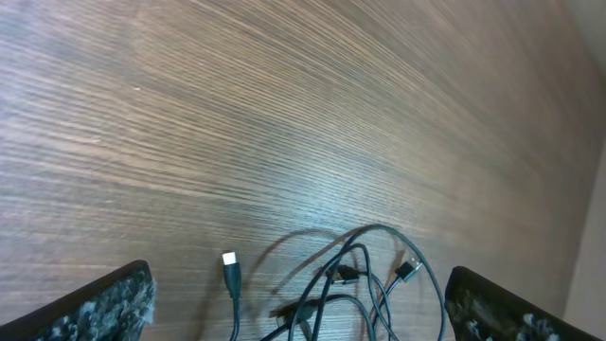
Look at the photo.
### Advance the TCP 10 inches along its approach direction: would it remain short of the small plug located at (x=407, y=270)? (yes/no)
no

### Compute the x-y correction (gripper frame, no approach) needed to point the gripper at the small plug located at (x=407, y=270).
Shift 10.5 centimeters to the right and 15.2 centimeters down.

